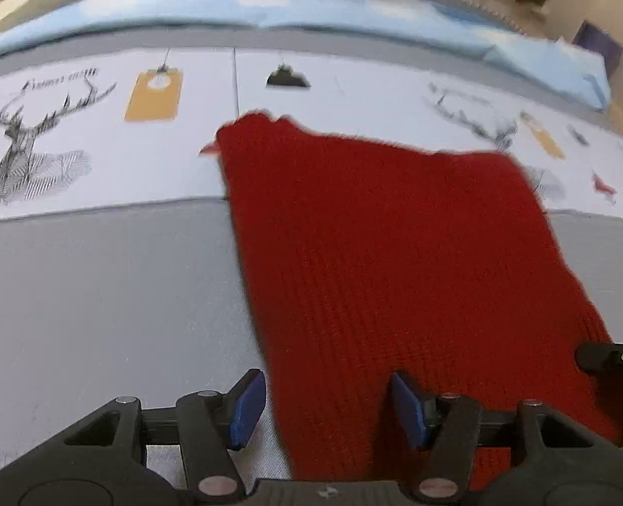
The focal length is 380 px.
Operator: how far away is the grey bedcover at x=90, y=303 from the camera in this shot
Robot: About 250 millimeters.
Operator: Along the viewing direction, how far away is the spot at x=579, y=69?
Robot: About 801 millimeters.
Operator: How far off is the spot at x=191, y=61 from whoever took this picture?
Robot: About 466 millimeters.
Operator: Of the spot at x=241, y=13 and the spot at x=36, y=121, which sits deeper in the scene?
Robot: The spot at x=241, y=13.
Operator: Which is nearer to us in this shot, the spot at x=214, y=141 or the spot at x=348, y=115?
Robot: The spot at x=214, y=141.
